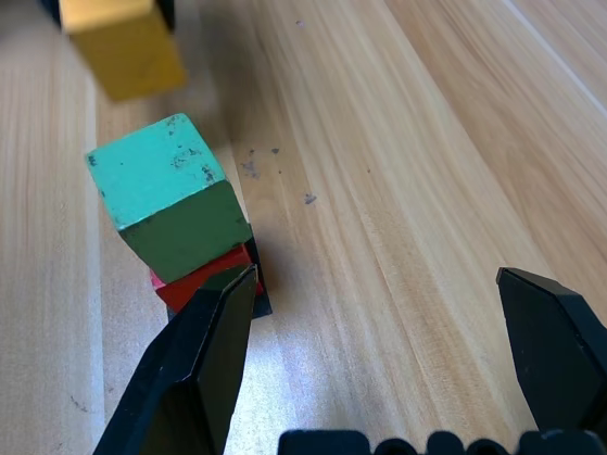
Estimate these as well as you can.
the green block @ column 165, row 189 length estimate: 5.6 cm
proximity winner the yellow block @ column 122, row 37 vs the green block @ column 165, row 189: the green block
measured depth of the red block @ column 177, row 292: 17.8 cm
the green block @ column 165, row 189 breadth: 4.0 cm
